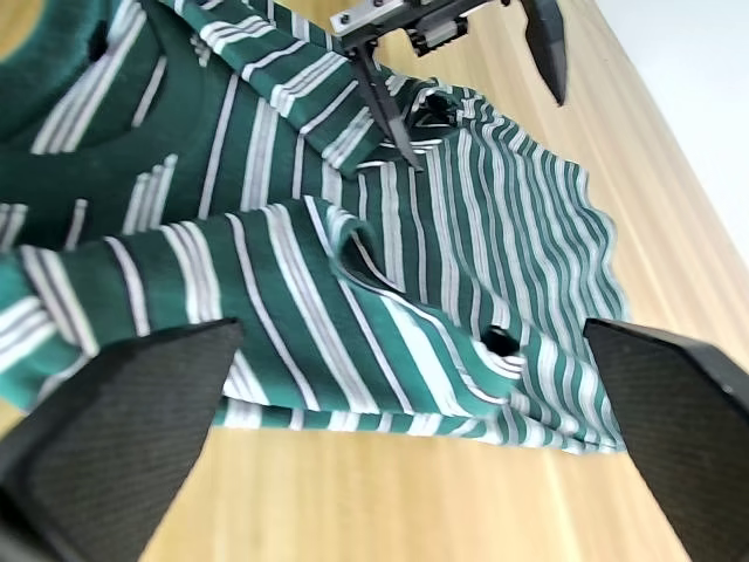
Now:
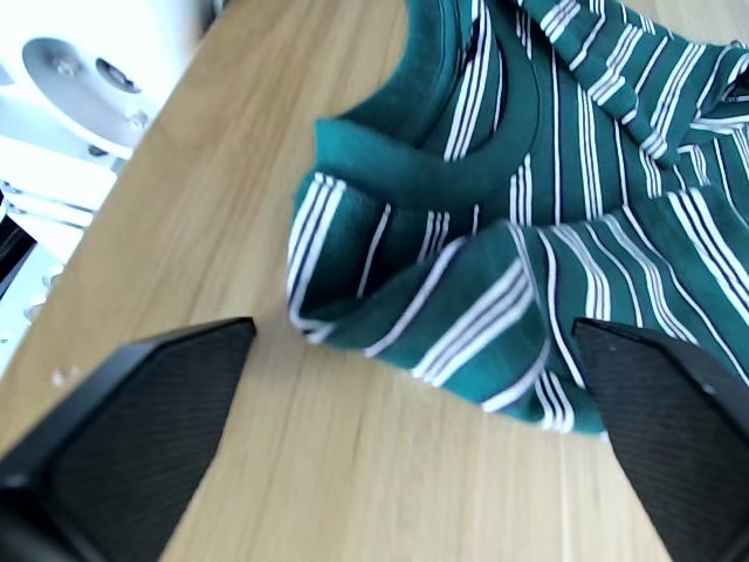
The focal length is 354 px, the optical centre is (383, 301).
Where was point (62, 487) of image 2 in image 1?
on the gripper
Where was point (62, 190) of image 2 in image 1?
out of view
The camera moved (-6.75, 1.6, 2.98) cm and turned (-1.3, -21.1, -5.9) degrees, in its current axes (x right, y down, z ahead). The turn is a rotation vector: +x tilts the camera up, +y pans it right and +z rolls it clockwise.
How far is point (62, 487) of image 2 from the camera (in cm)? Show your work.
In image 1: it moves with the camera, so can't triangulate
Estimated depth ≈ 4.5 cm
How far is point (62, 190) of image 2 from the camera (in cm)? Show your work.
In image 1: out of view, so can't triangulate
Estimated depth ≈ 22.4 cm
